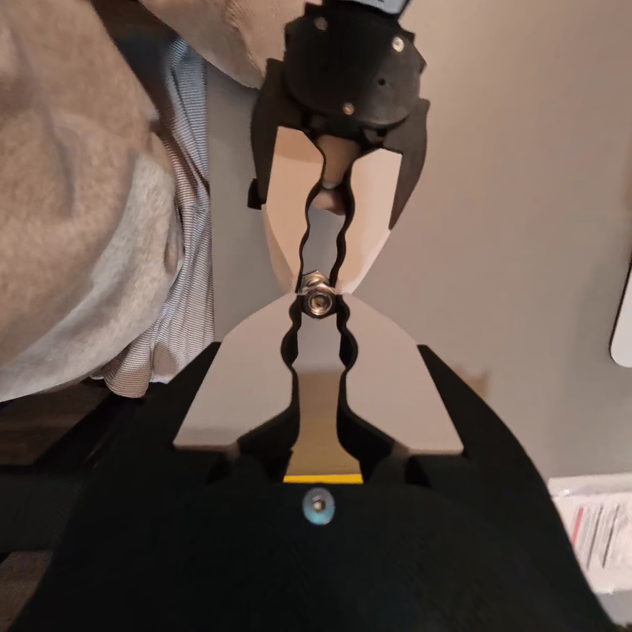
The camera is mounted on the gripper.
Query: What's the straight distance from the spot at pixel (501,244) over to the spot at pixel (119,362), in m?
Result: 0.473 m
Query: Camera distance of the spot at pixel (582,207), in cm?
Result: 30.4 cm
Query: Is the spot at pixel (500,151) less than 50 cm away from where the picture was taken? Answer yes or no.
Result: yes
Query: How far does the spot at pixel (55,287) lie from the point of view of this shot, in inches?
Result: 7.6 in
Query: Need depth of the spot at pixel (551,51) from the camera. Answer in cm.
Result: 26.7 cm
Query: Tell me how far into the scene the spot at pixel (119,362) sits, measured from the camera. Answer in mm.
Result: 351 mm
